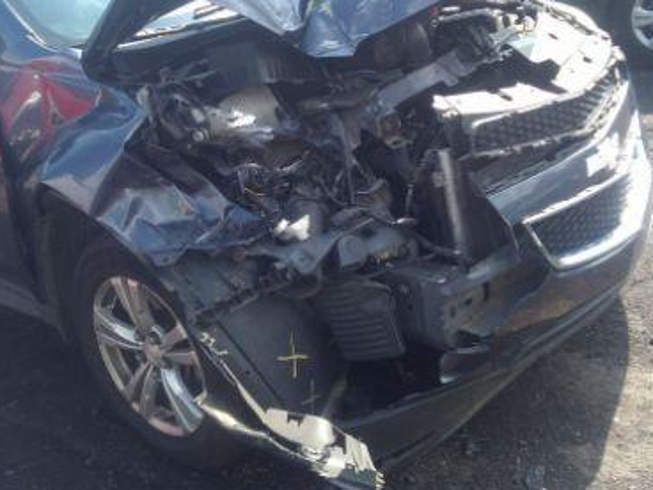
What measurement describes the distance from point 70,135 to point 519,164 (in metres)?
1.46

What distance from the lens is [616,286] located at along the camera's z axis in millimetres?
3089

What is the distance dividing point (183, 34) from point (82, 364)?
157cm

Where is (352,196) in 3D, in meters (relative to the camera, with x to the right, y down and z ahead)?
(0.08, -0.15, 2.72)

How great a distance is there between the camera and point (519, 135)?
283cm

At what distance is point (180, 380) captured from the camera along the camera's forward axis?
10.0ft

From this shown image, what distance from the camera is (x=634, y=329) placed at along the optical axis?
3.62 metres

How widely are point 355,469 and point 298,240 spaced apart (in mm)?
630

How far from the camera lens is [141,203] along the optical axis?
8.87ft

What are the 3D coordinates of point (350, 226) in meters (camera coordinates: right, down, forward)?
(0.07, -0.05, 2.62)

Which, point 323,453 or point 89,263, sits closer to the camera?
point 323,453

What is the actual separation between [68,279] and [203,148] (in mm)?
865

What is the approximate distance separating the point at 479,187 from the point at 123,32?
4.16ft

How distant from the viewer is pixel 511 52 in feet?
10.4

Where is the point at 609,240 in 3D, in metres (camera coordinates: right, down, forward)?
(0.89, -0.02, 2.98)

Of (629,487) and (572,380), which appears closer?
(629,487)

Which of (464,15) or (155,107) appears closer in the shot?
(155,107)

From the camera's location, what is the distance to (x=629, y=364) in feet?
11.2

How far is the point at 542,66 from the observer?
3146mm

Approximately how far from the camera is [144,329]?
303 centimetres

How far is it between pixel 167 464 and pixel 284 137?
1.24 m
